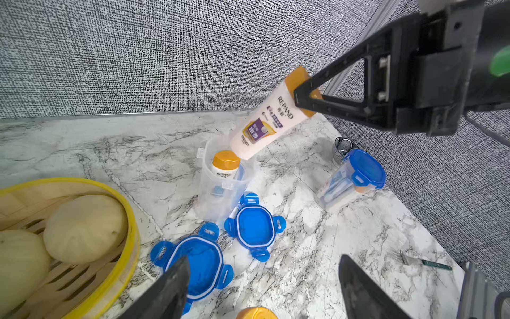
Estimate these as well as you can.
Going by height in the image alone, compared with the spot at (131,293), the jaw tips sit higher.
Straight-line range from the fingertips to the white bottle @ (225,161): 15.6 centimeters.
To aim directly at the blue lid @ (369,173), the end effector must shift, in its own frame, down.
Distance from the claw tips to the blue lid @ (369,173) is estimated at 33.4 centimeters.
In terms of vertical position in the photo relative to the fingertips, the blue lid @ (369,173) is further up.
